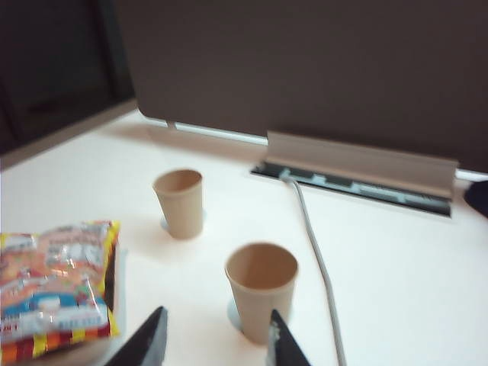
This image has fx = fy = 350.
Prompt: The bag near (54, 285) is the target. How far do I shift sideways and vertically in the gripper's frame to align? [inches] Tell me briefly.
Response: Go 7.3 inches to the left and 7.2 inches down.

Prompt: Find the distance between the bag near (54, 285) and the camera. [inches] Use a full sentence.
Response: The distance between the lens and the bag near (54, 285) is 13.5 inches.

